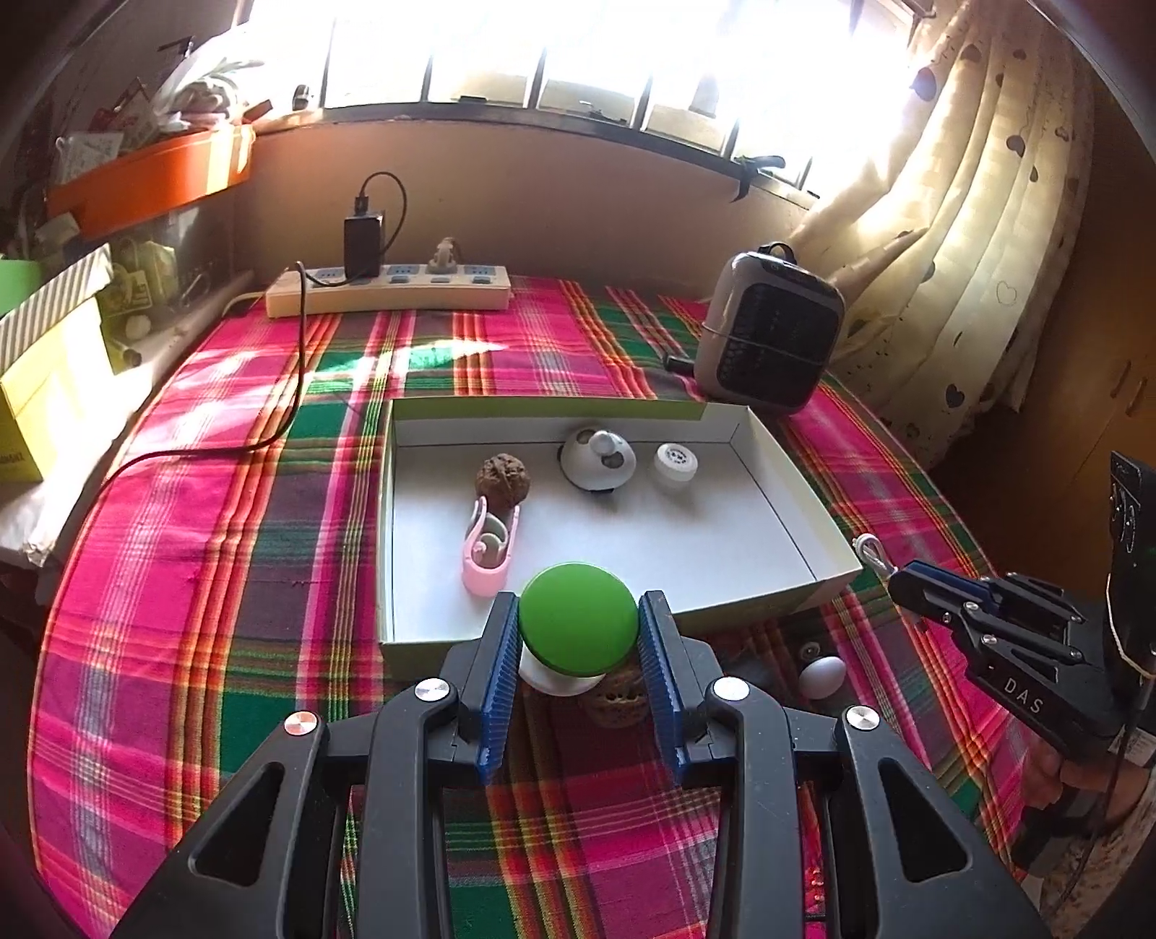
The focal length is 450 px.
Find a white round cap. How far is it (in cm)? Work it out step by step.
Pixel: (676, 461)
Opposite edges: (654, 455), (696, 469)
Apparent size = sqrt((696 - 654)^2 + (469 - 455)^2) = 44 px
True size ≈ 2.7 cm
Depth = focal length * true size / apparent size = 450 * 2.7 / 44 = 27.6 cm
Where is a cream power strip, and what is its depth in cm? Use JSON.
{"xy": [403, 284], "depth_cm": 37.2}
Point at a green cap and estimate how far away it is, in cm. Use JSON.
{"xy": [576, 611], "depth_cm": 11.4}
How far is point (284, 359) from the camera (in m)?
0.295
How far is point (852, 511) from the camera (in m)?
0.306
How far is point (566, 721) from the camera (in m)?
0.163
